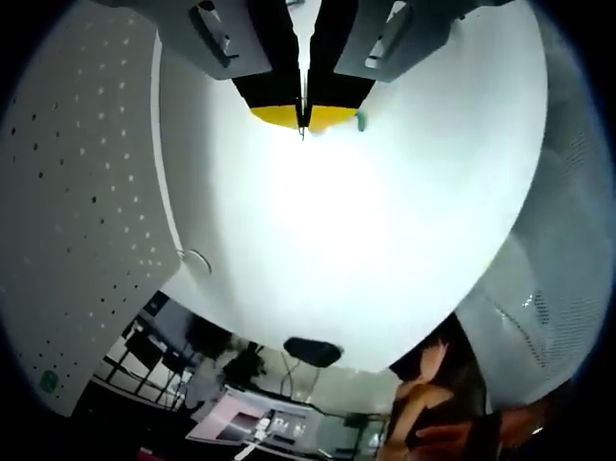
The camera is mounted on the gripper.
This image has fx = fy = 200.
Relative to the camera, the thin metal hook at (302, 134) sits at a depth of 13.9 centimetres.
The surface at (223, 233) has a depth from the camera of 22.4 centimetres.
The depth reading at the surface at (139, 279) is 19.2 centimetres.
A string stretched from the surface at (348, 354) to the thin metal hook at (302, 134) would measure 34.8 centimetres.
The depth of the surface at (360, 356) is 29.9 centimetres.
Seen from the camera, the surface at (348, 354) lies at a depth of 30.1 centimetres.
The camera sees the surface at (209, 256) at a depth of 25.7 centimetres.
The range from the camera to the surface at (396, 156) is 13.0 centimetres.
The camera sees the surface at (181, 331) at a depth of 168.5 centimetres.
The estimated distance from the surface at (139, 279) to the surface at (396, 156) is 31.1 centimetres.
